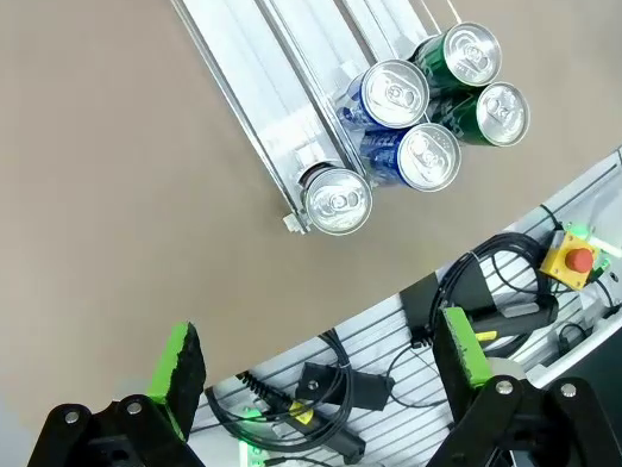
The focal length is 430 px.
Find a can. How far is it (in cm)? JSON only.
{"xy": [419, 157], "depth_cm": 33.9}
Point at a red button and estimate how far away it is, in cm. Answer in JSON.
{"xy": [579, 259], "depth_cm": 57.2}
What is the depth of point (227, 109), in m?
0.454
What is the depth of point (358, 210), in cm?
35.3
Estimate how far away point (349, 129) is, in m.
0.463
